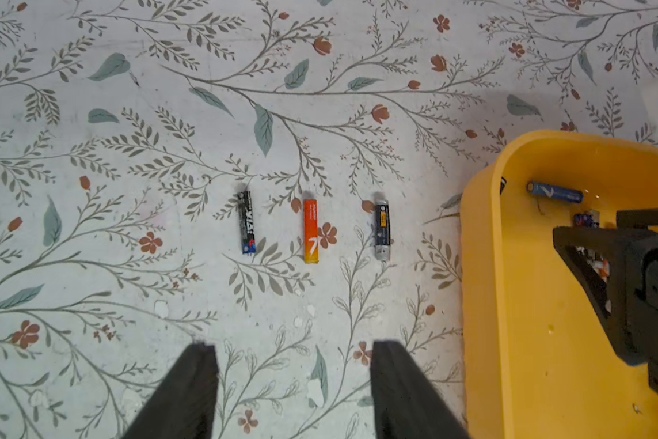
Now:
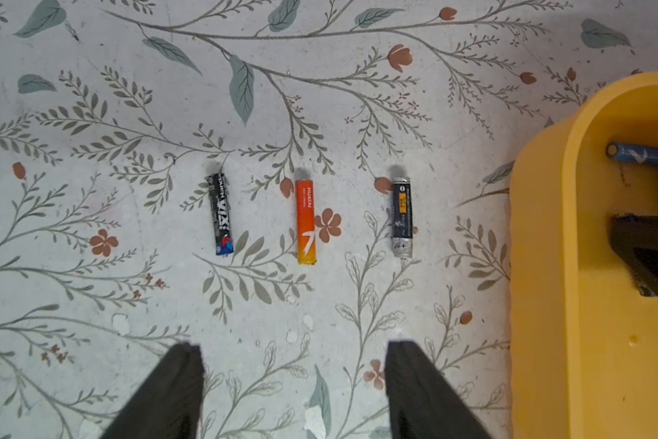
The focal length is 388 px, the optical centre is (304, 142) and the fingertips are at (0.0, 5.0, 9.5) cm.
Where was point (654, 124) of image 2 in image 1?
[559, 170]
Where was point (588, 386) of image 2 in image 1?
[519, 364]
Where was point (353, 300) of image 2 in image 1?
[345, 294]
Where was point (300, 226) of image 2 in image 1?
[306, 234]
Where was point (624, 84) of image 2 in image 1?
[535, 134]
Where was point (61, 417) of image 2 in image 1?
[107, 387]
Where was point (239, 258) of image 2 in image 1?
[258, 258]
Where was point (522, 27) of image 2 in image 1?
[466, 98]
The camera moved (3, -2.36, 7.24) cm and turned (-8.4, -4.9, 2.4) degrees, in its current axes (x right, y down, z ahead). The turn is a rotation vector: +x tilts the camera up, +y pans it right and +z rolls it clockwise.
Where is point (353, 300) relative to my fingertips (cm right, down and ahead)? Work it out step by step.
Match in image 1: (345, 294)
Lens distortion: small
Corrected for the turn = (345, 294) rotated by (8.4, 4.9, -2.4) degrees = (381, 231)
Shift in y = 231 − 300 = -69 px
Pixels from centre = 231 − 142 = 89 px
Depth = (focal length × move down − pixels from centre × move ahead) ÷ shift = (388 × (-2.36) − 89 × 7.24) ÷ (-69) = (-915.68 − 644.36) ÷ (-69) = -1560.04 ÷ (-69) = 22.6 cm
Right of the camera ≈ 2.9 cm
Down from the camera ≈ 8.6 cm
From the fingertips = (right, down, depth) − fingertips = (2.9, 8.6, 22.6) − (0.0, 5.0, 9.5) = (2.9, 3.6, 13.1) cm
Between the fingers? no
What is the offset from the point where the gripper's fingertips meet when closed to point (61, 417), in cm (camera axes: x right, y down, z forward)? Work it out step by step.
Match in image 1: (107, 387)
Lens distortion: small
Corrected for the turn = (107, 387) rotated by (8.4, 4.9, -2.4) degrees = (168, 313)
Shift in x = 168 − 61 = 107 px
Pixels from centre = 168 − 304 = -136 px
Depth = (focal length × move right − pixels from centre × move ahead) ÷ shift = (388 × 3 − (-136) × 7.24) ÷ 107 = (1164 − (-984.64)) ÷ 107 = 2148.64 ÷ 107 = 20.1 cm
Right of the camera ≈ -12.6 cm
Down from the camera ≈ 13.4 cm
From the fingertips = (right, down, depth) − fingertips = (-12.6, 13.4, 20.1) − (0.0, 5.0, 9.5) = (-12.6, 8.4, 10.6) cm
Between the fingers? no
